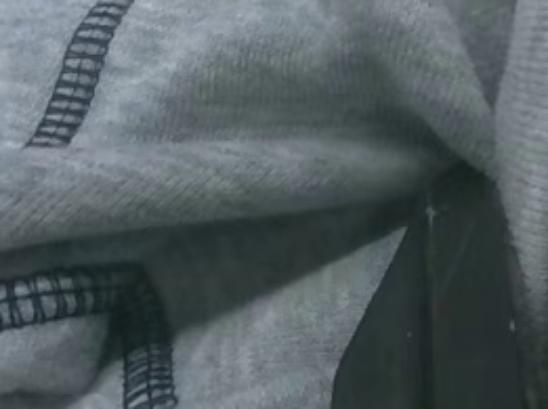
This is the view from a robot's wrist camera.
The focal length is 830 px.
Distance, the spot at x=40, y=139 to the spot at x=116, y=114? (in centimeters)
roughly 1.1 centimeters
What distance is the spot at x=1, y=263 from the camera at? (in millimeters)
That's 88 millimeters.
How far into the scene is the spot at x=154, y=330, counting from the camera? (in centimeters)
The spot at x=154, y=330 sits about 9.2 centimeters away.
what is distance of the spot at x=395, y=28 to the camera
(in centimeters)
I'd estimate 7.9 centimeters.
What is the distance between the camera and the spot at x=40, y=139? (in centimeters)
Around 9.9 centimeters.
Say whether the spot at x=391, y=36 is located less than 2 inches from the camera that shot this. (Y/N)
N
